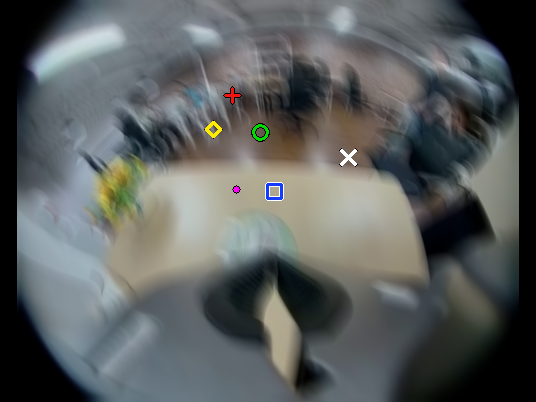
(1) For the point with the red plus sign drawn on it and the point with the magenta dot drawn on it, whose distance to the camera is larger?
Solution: point with the red plus sign drawn on it
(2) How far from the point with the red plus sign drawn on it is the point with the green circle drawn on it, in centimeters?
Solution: 191
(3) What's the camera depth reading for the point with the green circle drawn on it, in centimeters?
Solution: 202
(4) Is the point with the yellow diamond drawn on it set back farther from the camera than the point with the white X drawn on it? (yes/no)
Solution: Yes
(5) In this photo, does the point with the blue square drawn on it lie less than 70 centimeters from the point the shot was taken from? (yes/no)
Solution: Yes
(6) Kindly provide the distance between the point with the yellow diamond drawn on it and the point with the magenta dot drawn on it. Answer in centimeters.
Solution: 297
